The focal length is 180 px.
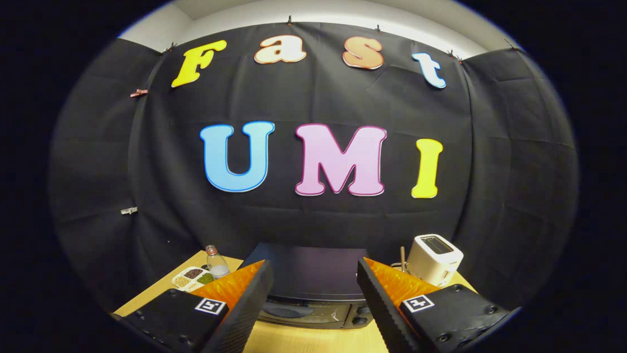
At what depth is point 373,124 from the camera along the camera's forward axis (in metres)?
0.726

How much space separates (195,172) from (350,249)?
0.743m

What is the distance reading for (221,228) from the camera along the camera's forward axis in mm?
737

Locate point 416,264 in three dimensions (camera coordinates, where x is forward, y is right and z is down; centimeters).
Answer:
(53.1, 38.6, 37.2)

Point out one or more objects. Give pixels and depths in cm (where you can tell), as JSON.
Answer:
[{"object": "toaster oven", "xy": [312, 278], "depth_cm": 33.7}, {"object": "small glass bottle", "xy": [217, 264]}, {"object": "white pop-up toaster", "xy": [435, 258], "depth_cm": 42.1}, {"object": "divided white tray", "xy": [191, 278], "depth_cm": 46.2}, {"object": "wooden table", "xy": [312, 348]}]

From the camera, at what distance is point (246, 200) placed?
732 mm

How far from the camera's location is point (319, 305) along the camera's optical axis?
0.265 meters

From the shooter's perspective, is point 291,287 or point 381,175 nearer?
point 291,287

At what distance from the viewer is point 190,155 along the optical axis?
0.720 m

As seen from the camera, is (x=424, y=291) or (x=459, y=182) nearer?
(x=424, y=291)

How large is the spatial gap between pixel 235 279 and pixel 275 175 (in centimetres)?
64.1

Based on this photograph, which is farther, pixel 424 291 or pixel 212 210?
pixel 212 210

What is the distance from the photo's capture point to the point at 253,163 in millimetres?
724

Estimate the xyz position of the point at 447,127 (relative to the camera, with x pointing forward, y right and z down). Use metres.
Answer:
(0.727, 0.684, -0.302)

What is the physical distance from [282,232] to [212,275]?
388mm

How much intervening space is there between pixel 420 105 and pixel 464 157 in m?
0.399

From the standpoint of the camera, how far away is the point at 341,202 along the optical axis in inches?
28.96

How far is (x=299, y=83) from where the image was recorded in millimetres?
715
